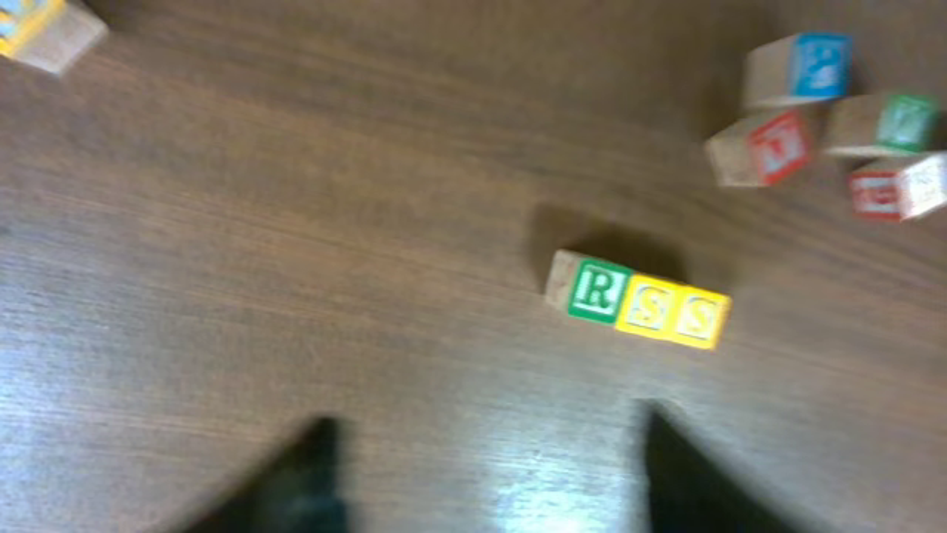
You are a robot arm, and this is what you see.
1. Which way must you shift to be aligned with the wooden cube at x=796, y=67: left or right? Tell me briefly.
Right, I think.
2. In the picture from the camera on the wrist, what's the up/down difference between the wooden cube at x=796, y=67 and the gripper's direction line? Tell me briefly.
Approximately 2.2 inches up.
